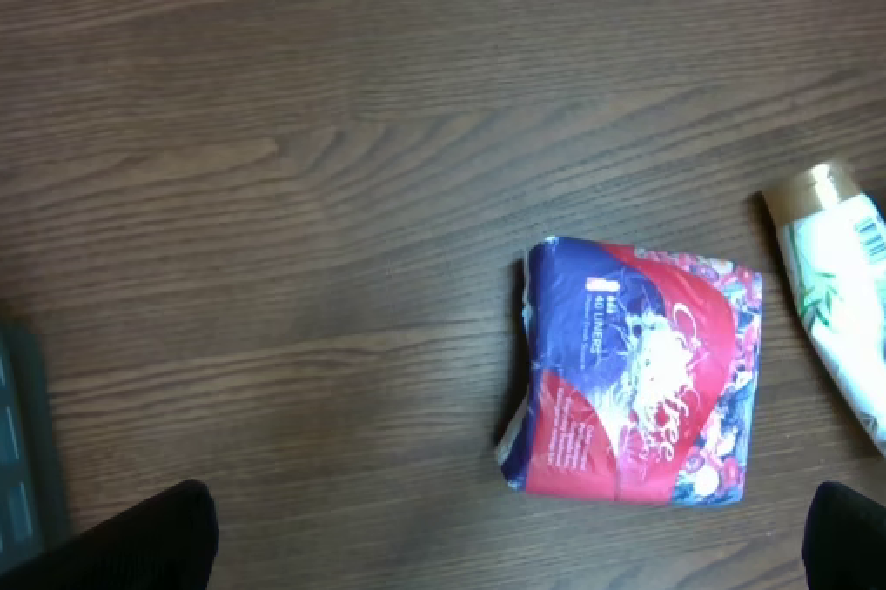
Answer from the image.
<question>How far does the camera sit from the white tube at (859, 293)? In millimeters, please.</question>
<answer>314</answer>
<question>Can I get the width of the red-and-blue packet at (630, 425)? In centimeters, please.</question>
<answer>11.9</answer>
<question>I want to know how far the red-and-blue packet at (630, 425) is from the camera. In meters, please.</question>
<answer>0.280</answer>
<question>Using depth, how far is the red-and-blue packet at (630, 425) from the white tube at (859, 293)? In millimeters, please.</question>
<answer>155</answer>
